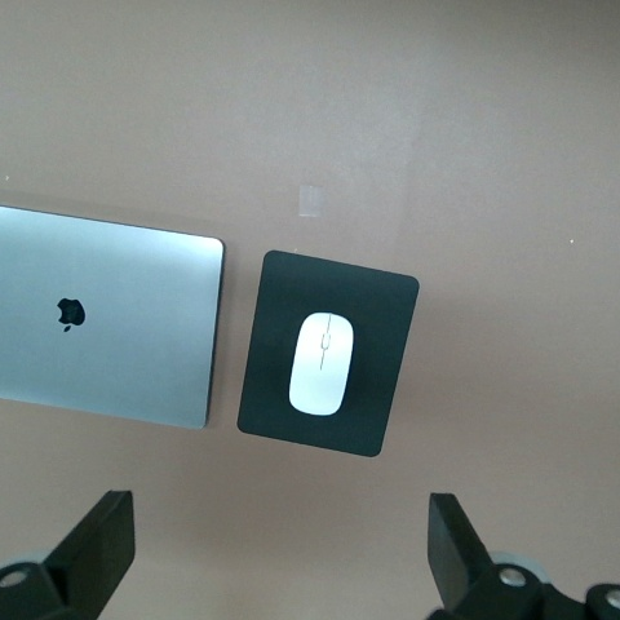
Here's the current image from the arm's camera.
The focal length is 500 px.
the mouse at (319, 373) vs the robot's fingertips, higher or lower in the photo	higher
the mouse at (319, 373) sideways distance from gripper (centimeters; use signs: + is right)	+1.5
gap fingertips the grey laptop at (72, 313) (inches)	17.6
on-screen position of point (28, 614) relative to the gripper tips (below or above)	below
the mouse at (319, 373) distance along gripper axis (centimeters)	35.4
